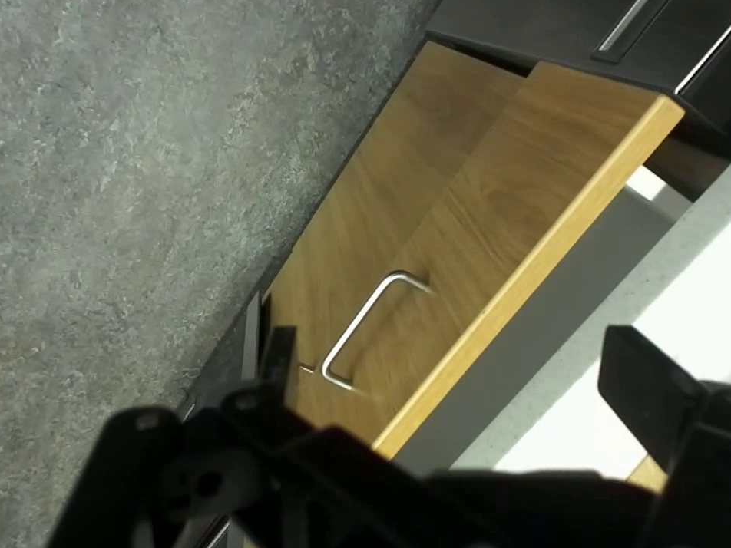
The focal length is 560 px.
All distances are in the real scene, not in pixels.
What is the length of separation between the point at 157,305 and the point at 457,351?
997 millimetres

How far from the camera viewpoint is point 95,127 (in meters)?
1.017

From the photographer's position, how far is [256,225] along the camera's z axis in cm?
115.4

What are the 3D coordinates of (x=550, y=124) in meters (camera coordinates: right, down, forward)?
(0.124, -0.101, 0.386)

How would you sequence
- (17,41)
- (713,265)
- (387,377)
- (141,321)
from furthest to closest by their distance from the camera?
(141,321) > (17,41) > (387,377) > (713,265)

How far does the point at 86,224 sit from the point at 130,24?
397 mm

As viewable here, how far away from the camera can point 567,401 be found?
0.333 m

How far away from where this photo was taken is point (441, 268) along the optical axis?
1.373 ft

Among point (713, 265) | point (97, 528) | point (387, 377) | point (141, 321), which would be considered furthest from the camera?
point (141, 321)

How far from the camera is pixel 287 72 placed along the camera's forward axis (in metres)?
1.021

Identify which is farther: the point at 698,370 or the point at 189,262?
the point at 189,262

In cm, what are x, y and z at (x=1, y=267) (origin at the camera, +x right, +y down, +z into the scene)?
(-74.7, -1.3, 112.3)

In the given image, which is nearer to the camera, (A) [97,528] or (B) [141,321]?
(A) [97,528]

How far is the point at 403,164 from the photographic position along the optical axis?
765mm

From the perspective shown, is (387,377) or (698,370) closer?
(698,370)

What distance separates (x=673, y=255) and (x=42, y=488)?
1585mm

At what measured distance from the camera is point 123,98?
1.001m

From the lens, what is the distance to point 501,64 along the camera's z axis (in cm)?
66.1

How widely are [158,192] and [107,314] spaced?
0.315m

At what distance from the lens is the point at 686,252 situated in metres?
0.314

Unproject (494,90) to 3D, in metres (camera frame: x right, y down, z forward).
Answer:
(0.139, -0.199, 0.621)

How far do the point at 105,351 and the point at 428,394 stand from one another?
109.0cm

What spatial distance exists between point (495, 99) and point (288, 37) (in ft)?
1.735
